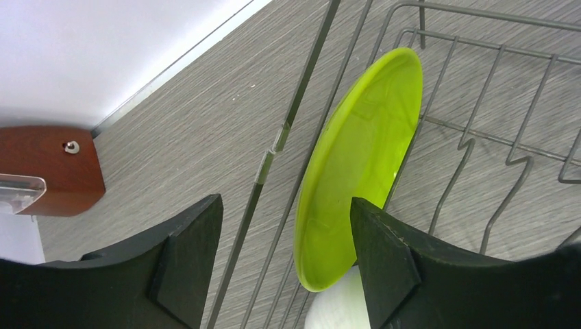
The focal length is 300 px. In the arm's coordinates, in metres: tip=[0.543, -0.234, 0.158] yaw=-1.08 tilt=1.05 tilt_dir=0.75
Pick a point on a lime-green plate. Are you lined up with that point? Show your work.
Lime-green plate: pixel (370, 128)
Going straight down, the gripper lands at: (343, 202)
Offset right in the image ≈ 0.042 m
Offset up in the image ≈ 0.038 m
Image right, in the arm's axes = (cos(yaw), sin(yaw)) = (cos(-1.08), sin(-1.08)) = (0.471, -0.882)
Image up, in the arm's axes = (-sin(yaw), cos(yaw)) = (0.882, 0.471)
Move = offset right × image right + offset up × image up = 0.042 × (0.471, -0.882) + 0.038 × (0.882, 0.471) = (0.053, -0.019) m
New position = tip + move = (0.543, -0.234) + (0.053, -0.019) = (0.596, -0.253) m
Distance to move = √(0.053² + (-0.019)²) = 0.056 m
Lined up (within 0.02 m)? 0.056 ≥ 0.02, so no
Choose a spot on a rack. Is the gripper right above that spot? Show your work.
Rack: pixel (523, 162)
Going straight down, the gripper lands at: (343, 202)
Offset right in the image ≈ 0.135 m
Offset up in the image ≈ 0.029 m
Image right, in the arm's axes = (cos(yaw), sin(yaw)) = (cos(-1.08), sin(-1.08)) = (0.471, -0.882)
Image up, in the arm's axes = (-sin(yaw), cos(yaw)) = (0.882, 0.471)
Move = offset right × image right + offset up × image up = 0.135 × (0.471, -0.882) + 0.029 × (0.882, 0.471) = (0.089, -0.105) m
New position = tip + move = (0.543, -0.234) + (0.089, -0.105) = (0.632, -0.339) m
Distance to move = √(0.089² + (-0.105)²) = 0.138 m
Lined up (within 0.02 m)? 0.138 ≥ 0.02, so no
